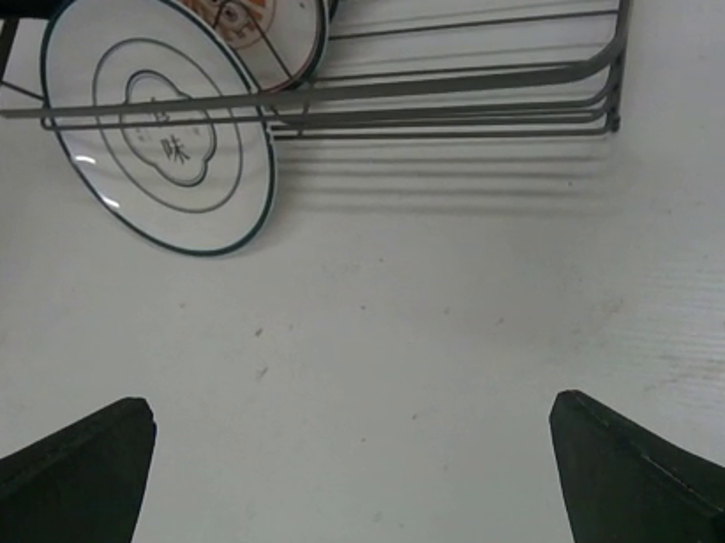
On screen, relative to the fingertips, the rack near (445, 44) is higher.
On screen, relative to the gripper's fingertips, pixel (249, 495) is lower.
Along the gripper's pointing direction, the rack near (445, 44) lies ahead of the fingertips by 0.34 meters.
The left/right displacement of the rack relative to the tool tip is 0.05 meters right.
